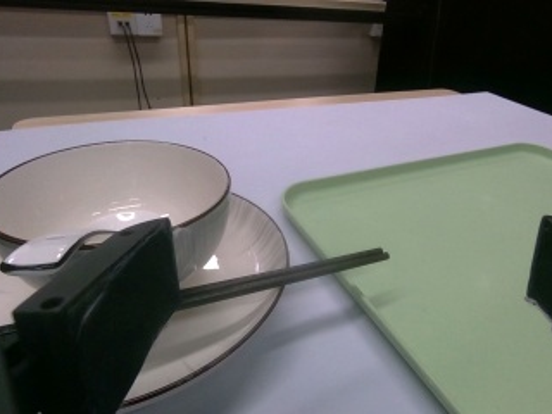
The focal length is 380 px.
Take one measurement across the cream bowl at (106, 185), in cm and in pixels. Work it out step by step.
Physical size: about 11.7 cm
Edges: (3, 175), (224, 221)
Size in pixels = sqrt((224 - 3)^2 + (221 - 175)^2) = 226 px
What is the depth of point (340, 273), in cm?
24.8
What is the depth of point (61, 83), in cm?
131.9
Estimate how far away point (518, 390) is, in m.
0.20
